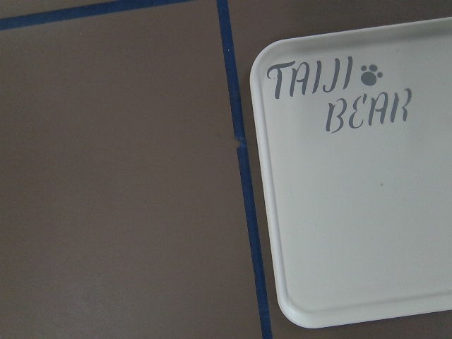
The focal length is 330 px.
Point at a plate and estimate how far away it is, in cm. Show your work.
Pixel: (367, 212)
Edges: (348, 31), (384, 318)
Size in pixels = √((384 - 348)² + (318 - 31)²) = 289 px
Real size ≈ 27.4 cm
Distance = focal length × real size / size in pixels = 330 × 27.4 / 289 = 31.3 cm
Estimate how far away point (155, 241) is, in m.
0.32
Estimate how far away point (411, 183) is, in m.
0.31
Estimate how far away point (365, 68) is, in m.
0.30
